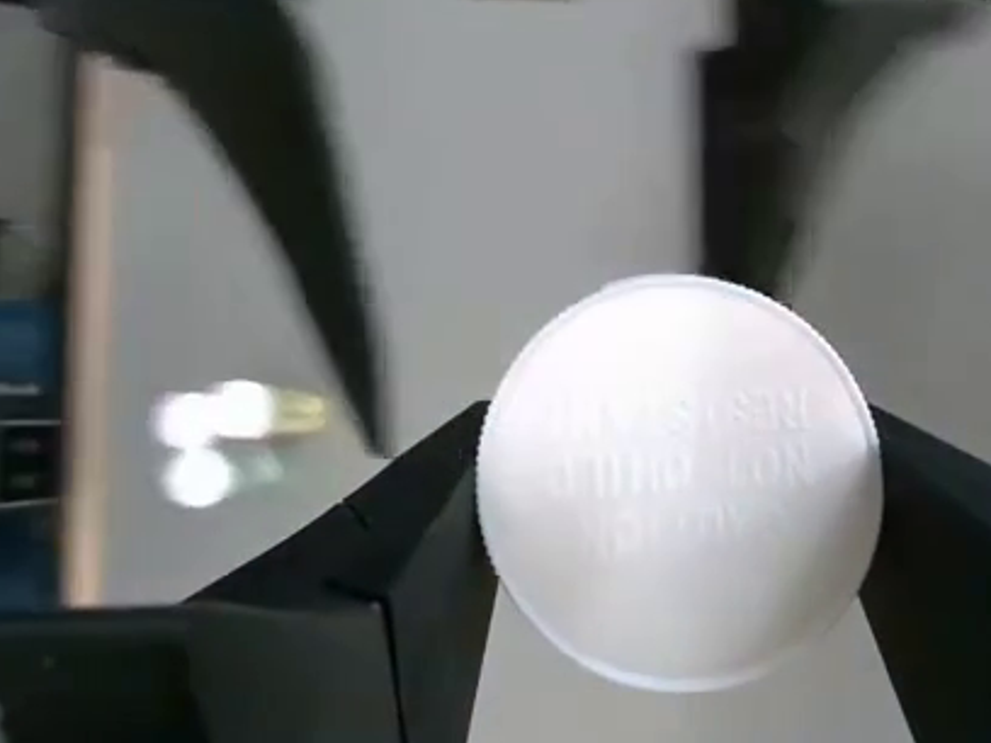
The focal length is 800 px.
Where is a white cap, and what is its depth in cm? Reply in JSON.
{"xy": [678, 474], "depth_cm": 8.4}
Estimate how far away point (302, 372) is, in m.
0.424
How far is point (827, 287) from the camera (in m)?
0.388
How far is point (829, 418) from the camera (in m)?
0.087
